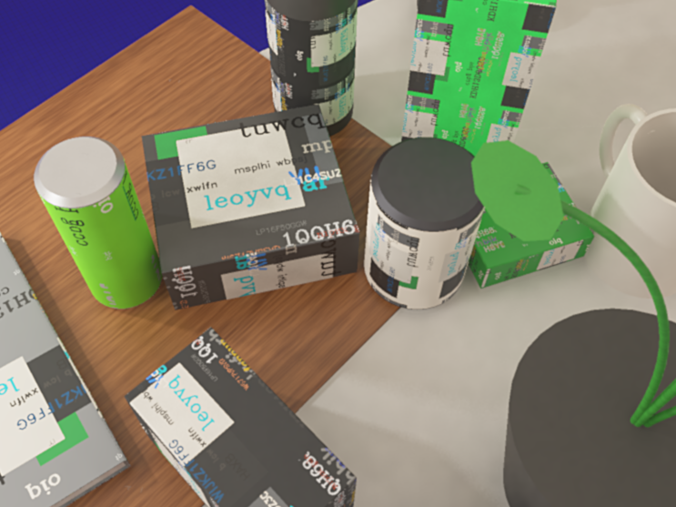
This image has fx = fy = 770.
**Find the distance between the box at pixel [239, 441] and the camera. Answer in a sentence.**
The box at pixel [239, 441] is at a depth of 42.8 centimetres.

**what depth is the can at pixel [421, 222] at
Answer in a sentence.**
Measured from the camera, the can at pixel [421, 222] is 46.6 centimetres away.

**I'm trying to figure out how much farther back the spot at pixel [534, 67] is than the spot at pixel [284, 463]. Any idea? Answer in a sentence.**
The difference in camera distance, the spot at pixel [534, 67] minus the spot at pixel [284, 463], is 8.4 centimetres.

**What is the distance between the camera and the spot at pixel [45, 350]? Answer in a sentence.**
The image puts the spot at pixel [45, 350] at a depth of 52.2 centimetres.

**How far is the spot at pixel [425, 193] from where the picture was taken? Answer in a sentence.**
The distance between the camera and the spot at pixel [425, 193] comes out to 47.7 centimetres.

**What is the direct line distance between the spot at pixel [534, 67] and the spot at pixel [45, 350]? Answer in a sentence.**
The distance separating the spot at pixel [534, 67] and the spot at pixel [45, 350] is roughly 37.7 centimetres.

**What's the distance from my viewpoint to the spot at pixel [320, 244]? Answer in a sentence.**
By my estimate, the spot at pixel [320, 244] is 52.8 centimetres from the camera.

